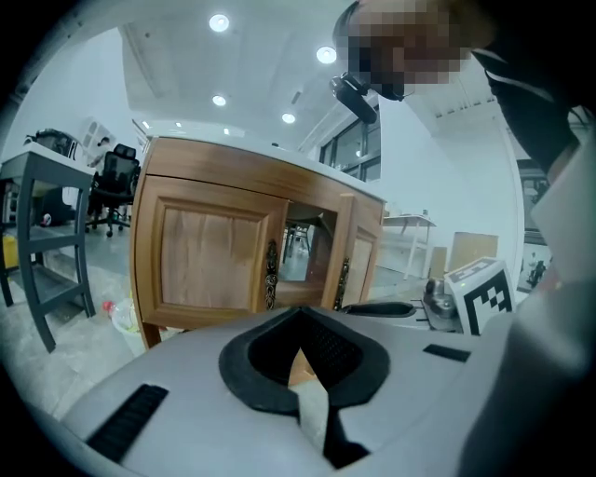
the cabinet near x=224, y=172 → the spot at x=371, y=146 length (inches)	172.9
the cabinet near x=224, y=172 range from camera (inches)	8.6
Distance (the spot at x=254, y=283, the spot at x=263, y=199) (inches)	6.2
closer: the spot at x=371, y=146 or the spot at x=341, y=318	spot at x=341, y=318
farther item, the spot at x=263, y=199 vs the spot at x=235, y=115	spot at x=235, y=115
